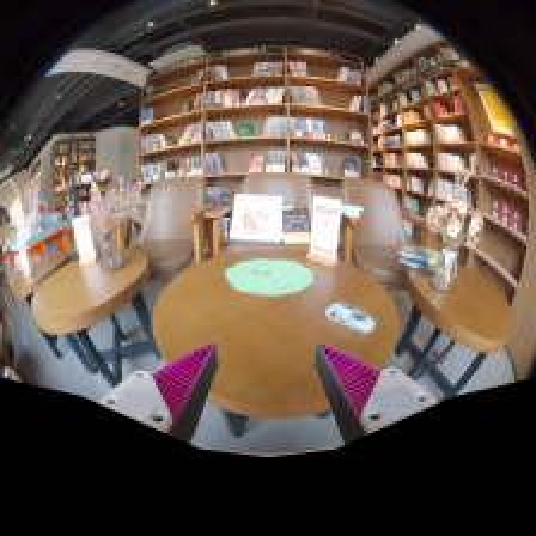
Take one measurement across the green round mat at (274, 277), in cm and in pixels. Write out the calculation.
Physical size ≈ 24.8 cm
Edge pixels: (226, 277), (312, 277)
Size in the image = 312 − 226 = 86 px
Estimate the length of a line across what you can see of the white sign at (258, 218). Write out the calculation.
Physical size ≈ 28.6 cm
Edge pixels: (233, 218), (281, 218)
Size in the image = 281 − 233 = 48 px
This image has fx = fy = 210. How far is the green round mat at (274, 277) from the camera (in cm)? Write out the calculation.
Depth = focal length × physical size / size in the image = 210 × 24.8 / 86 = 60.6 cm
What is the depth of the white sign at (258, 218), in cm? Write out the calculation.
Depth = focal length × physical size / size in the image = 210 × 28.6 / 48 = 125.1 cm
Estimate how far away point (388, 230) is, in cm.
121.4
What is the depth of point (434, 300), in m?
0.47
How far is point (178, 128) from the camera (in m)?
1.93
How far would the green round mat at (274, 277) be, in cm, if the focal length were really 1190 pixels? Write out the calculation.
Depth = focal length × physical size / size in the image = 1190 × 24.8 / 86 = 343.2 cm
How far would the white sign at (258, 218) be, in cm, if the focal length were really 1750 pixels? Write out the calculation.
Depth = focal length × physical size / size in the image = 1750 × 28.6 / 48 = 1042.7 cm
